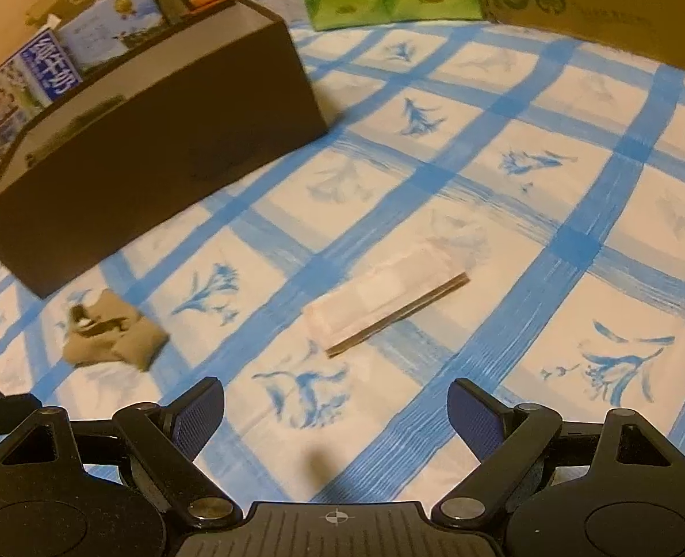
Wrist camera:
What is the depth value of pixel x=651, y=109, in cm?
Approx. 27.3 cm
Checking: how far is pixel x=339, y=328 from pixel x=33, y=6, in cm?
Approx. 168.1 cm
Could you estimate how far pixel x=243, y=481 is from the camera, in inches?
Approx. 7.9 in
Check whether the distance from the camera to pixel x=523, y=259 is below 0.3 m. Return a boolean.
True
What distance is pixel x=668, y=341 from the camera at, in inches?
Approx. 6.7 in
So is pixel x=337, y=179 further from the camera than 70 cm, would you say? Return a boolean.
False
